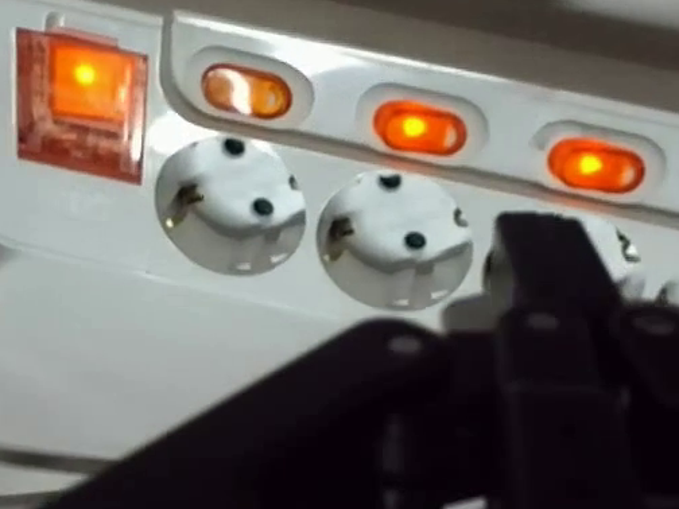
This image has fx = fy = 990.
The real width of the main switch at x=89, y=92 is roughly 33 mm.
